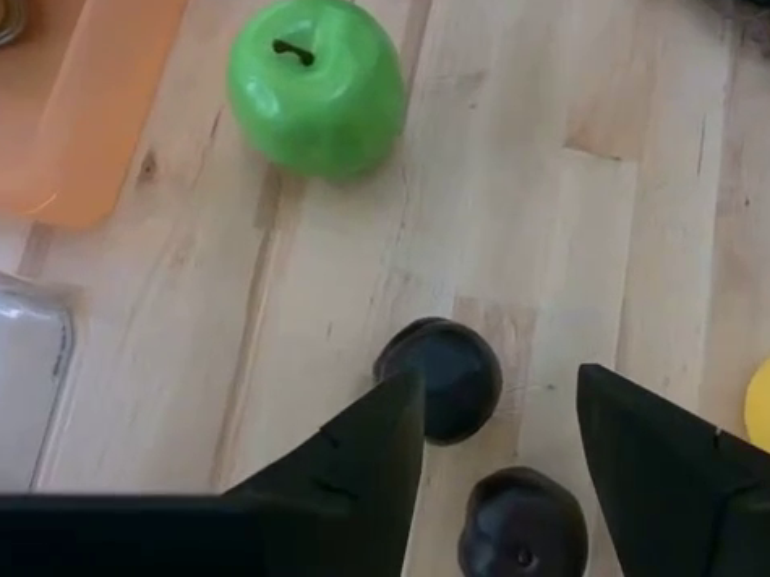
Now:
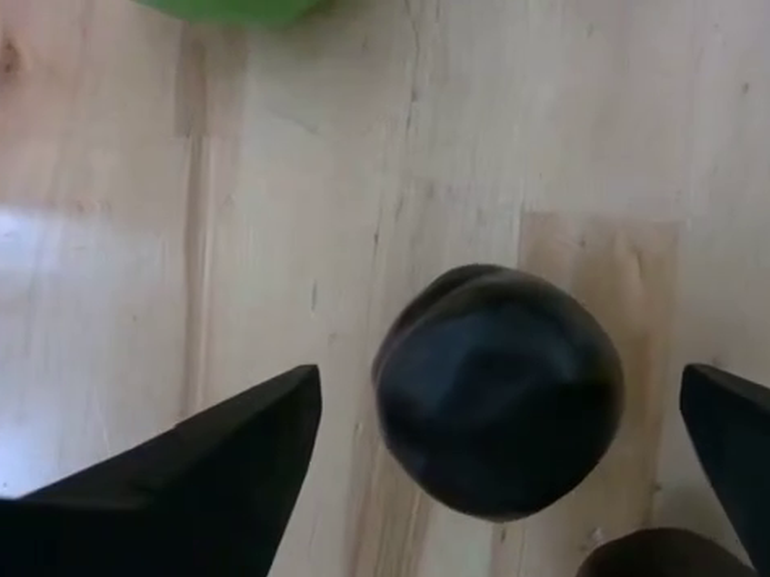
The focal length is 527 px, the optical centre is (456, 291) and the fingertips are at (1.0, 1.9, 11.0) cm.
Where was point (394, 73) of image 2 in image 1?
[392, 212]
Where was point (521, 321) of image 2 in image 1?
[458, 341]
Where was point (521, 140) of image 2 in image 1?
[459, 257]
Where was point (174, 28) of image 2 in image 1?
[262, 165]
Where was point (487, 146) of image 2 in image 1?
[440, 258]
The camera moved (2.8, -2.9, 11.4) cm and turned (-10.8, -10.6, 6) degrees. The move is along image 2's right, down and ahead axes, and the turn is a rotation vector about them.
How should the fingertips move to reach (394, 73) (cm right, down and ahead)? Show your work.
Same point in image 1: (392, 212)
Lens distortion: small
Corrected for the turn = (392, 212) rotated by (10.8, 10.6, -6) degrees = (476, 109)
Parallax in x = 476 - 394 = 82 px
Pixels from centre = 476 - 456 = 20 px
Depth = (focal length · move right - pixels from centre · move ahead) / parallax = (527 · 2.8 - 20 · 11.4) / 82 = (1475.6 - 228) / 82 = 1247.6 / 82 = 15.2 cm
Right of the camera = (x - centre x) · depth / focal length = (394 - 456) · 15.2 / 527 = -1.8 cm
Down from the camera = (y - centre y) · depth / focal length = (73 - 291) · 15.2 / 527 = -6.3 cm
Offset = (right, down, depth) - fingertips = (-1.8, -6.3, 15.2) - (1.0, 1.9, 11.0) = (-2.8, -8.2, 4.2) cm
Would closing now pinch that exact spot? no
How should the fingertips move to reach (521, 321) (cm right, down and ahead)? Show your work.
Same point in image 1: (458, 341)
Lens distortion: small
Corrected for the turn = (458, 341) rotated by (10.8, 10.6, -6) degrees = (557, 236)
Parallax in y = 236 - 321 = -85 px
Pixels from centre = 236 - 291 = -55 px
Depth = (focal length · move down - pixels from centre · move ahead) / parallax = (527 · (-2.9) - (-55) · 11.4) / (-85) = (-1528.3 - (-627)) / (-85) = -901.3 / (-85) = 10.6 cm
Right of the camera = (x - centre x) · depth / focal length = (521 - 456) · 10.6 / 527 = 1.3 cm
Down from the camera = (y - centre y) · depth / focal length = (321 - 291) · 10.6 / 527 = 0.6 cm
Offset = (right, down, depth) - fingertips = (1.3, 0.6, 10.6) - (1.0, 1.9, 11.0) = (0.3, -1.3, -0.4) cm
Would closing now pinch that exact spot? maybe
